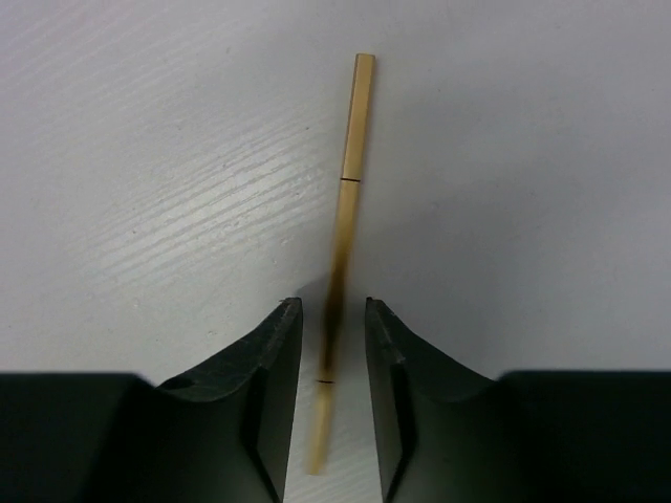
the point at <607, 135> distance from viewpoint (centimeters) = 13
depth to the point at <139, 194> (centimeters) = 14
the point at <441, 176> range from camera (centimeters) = 14
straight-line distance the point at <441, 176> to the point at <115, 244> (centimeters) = 12
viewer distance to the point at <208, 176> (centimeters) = 14
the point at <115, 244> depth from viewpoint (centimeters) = 15
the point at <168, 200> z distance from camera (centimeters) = 14
